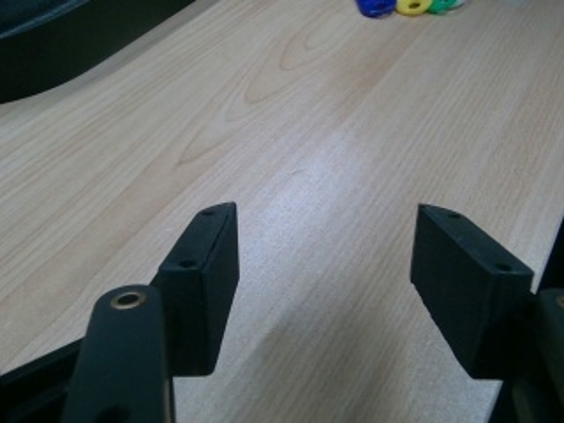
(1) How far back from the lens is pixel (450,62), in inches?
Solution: 7.5 inches.
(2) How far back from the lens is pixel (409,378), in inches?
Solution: 4.4 inches.
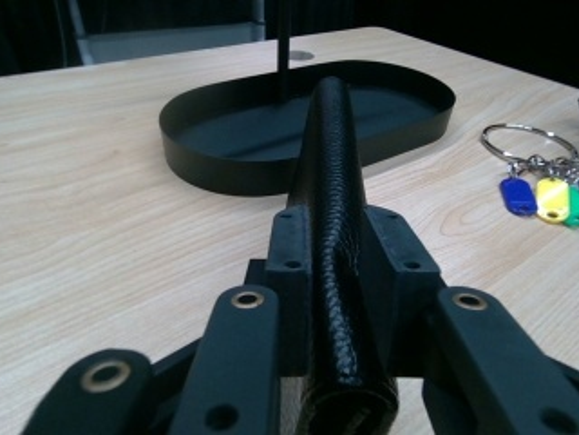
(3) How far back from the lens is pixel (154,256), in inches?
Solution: 9.3 inches.
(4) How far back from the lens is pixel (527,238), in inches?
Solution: 10.5 inches.
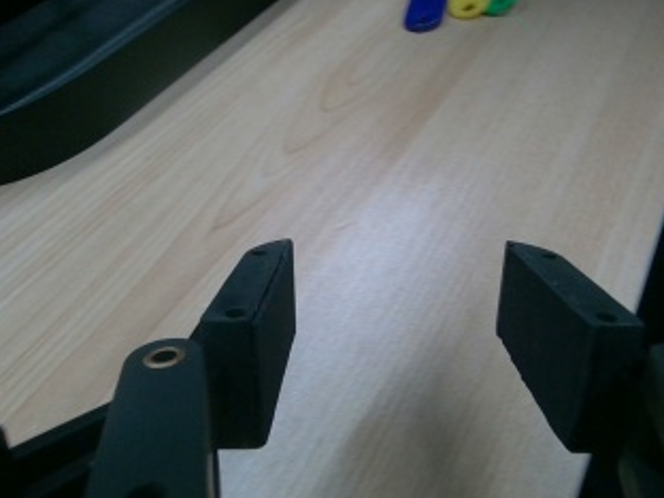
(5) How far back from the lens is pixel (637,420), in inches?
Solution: 2.6 inches.
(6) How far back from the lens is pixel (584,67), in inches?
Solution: 7.8 inches.
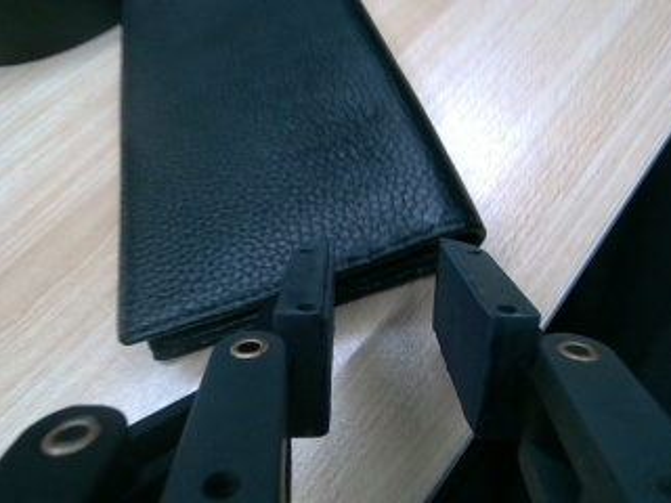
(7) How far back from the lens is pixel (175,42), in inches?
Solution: 7.1 inches.
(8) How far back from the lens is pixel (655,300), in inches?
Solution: 4.5 inches.
